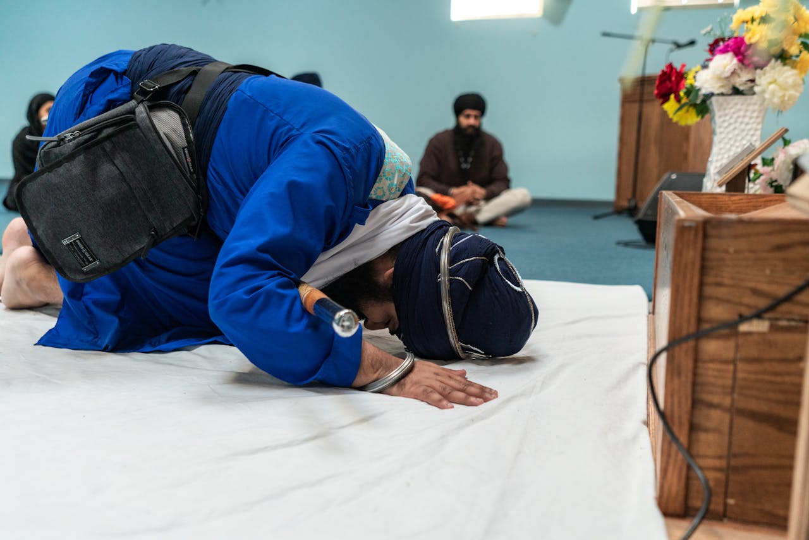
### What distance separates the blue sleeve at column 279, row 264 from the white ceramic vase at column 731, row 132? (in feet) Number only.
4.7

### What distance separates the steel bracelet at column 392, row 375 from the point at column 74, row 182? (in feet) Number only.
2.1

### What distance separates the wrinkled white cloth at column 371, row 237 from the black shoulder bag at column 121, row 181? (in feet) Number only.
1.5

### What distance separates the point at column 234, row 186 from the point at column 333, row 453? (in feet) Number only.
1.8

### What depth does the camera see the white ceramic vase at column 731, row 132 at? (in feet) Number only.
8.5

### Depth of the blue sleeve at column 279, row 264 from the viewer? (in feet) Number only.
5.4

